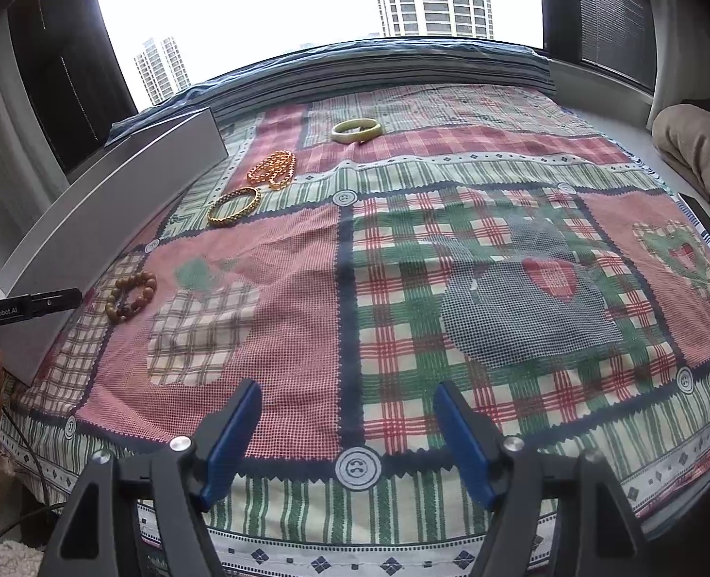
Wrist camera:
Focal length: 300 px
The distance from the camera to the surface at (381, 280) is 21 cm.
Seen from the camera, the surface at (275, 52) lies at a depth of 59 cm.
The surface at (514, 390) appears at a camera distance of 14 cm.
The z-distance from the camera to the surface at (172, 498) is 5 cm.
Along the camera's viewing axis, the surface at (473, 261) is 20 cm out.
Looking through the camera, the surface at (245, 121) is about 54 cm away.
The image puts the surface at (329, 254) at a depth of 23 cm.
